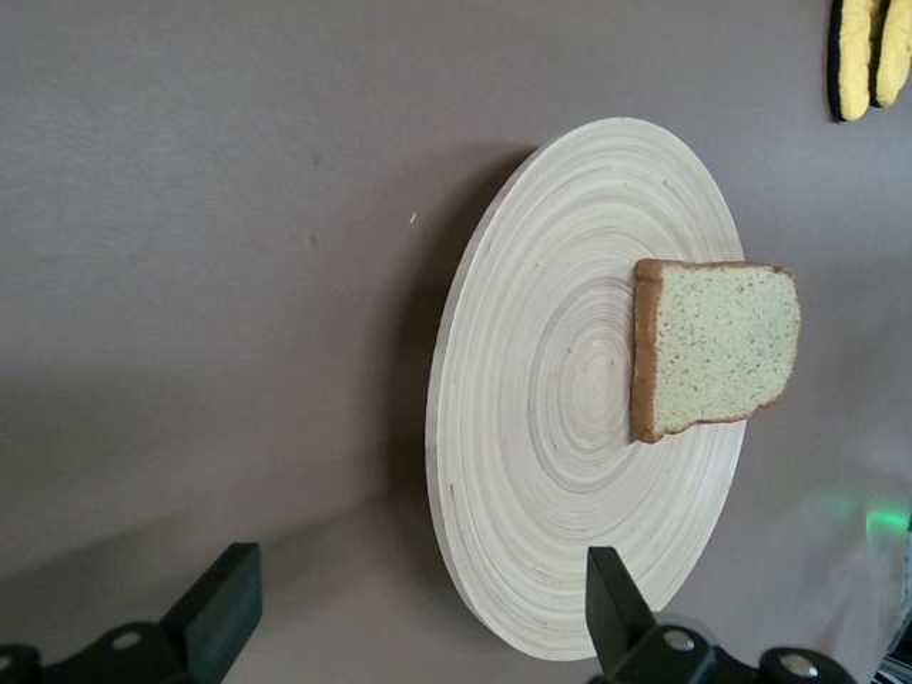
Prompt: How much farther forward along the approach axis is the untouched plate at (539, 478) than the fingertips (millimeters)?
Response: 135

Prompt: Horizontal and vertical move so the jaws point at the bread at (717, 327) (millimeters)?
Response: 177 to the right and 59 up

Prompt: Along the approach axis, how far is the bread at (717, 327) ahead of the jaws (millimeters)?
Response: 199

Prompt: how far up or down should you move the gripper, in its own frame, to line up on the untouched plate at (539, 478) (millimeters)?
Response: 20 down

